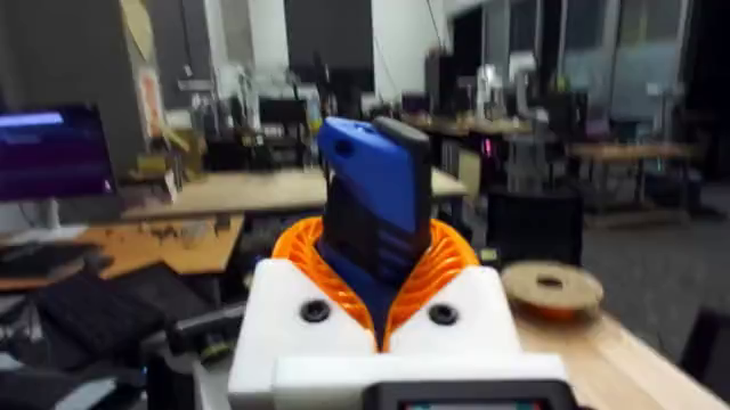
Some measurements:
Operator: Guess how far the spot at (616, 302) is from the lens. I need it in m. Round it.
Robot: 2.58 meters
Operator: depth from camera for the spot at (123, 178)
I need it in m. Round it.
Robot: 2.35 meters
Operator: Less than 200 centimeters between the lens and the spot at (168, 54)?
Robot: no
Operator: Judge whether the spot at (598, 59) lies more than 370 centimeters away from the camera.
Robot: yes
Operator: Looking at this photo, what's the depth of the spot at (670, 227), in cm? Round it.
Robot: 389 centimeters
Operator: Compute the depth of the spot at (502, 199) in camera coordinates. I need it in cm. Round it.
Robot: 194 centimeters
